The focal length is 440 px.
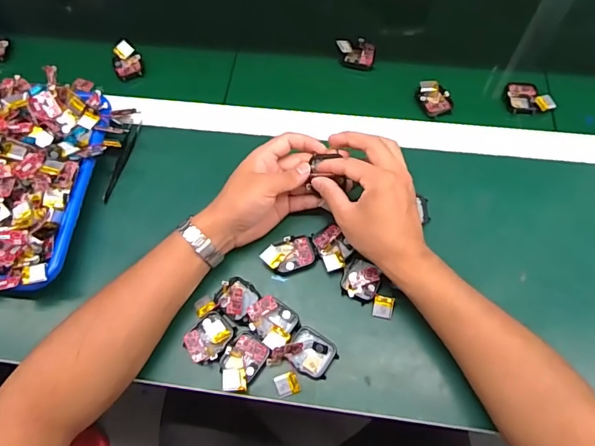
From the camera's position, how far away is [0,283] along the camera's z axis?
1.403ft

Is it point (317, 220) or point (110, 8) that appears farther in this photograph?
point (110, 8)

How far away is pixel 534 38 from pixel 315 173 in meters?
0.681

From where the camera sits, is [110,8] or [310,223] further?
[110,8]

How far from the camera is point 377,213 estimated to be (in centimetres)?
39.1

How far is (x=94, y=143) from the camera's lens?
1.643 feet

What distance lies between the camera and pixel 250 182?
0.419 meters

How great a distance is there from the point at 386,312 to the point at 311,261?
91 mm

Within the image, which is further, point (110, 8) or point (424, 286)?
point (110, 8)

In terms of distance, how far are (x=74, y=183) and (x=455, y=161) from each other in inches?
16.70

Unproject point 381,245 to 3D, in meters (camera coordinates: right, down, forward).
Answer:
(0.076, 0.020, 0.394)

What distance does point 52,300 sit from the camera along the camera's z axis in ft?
1.577

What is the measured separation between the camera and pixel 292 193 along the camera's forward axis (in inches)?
18.59

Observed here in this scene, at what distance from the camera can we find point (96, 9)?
1.280 m

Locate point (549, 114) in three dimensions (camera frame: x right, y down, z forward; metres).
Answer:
(0.305, -0.132, 0.531)

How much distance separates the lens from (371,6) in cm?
100.6

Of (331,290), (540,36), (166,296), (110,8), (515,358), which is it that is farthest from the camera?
(110,8)

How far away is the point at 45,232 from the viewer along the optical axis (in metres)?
0.466

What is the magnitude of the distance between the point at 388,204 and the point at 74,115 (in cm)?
37.7

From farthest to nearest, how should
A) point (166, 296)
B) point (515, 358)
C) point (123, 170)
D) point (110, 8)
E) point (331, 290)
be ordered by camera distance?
point (110, 8)
point (123, 170)
point (331, 290)
point (166, 296)
point (515, 358)

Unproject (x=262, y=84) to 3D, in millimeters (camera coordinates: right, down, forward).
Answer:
(-47, -186, 588)

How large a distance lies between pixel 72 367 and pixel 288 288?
20.7 cm

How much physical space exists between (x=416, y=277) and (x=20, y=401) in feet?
1.125
